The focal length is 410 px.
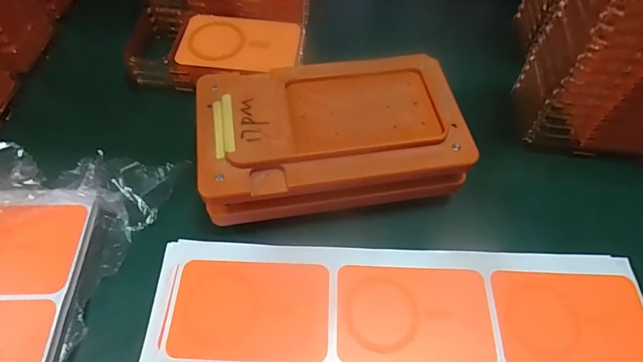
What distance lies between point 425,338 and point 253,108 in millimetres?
206

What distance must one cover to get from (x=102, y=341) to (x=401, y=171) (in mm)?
236

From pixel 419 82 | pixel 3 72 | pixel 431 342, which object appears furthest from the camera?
pixel 3 72

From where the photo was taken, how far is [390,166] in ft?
0.963

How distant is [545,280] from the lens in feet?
1.026

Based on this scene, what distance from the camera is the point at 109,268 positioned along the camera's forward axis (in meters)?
0.308

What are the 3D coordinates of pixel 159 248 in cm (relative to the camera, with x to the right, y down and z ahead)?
(-12.5, 5.2, 32.0)

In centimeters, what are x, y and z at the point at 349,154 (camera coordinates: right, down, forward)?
(2.0, -1.9, 29.6)

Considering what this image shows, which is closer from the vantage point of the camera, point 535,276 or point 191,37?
point 535,276

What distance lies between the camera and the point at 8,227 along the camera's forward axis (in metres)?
0.308

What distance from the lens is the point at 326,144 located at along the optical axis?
296 mm

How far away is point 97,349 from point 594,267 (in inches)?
14.47

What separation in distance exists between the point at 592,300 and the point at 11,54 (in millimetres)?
543

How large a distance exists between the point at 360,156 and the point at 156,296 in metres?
0.180

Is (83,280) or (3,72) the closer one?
(83,280)

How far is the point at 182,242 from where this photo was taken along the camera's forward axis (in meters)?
0.323

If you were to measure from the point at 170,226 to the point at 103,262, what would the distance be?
5.3 cm

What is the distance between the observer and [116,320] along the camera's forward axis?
290mm

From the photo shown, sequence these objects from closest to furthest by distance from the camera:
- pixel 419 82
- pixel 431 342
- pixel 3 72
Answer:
pixel 431 342 → pixel 419 82 → pixel 3 72

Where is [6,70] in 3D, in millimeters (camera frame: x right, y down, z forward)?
(-294, -103, 385)

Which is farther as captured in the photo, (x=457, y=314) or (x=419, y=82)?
(x=419, y=82)

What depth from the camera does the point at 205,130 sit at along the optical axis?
0.997ft

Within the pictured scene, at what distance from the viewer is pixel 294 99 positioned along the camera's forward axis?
313 mm
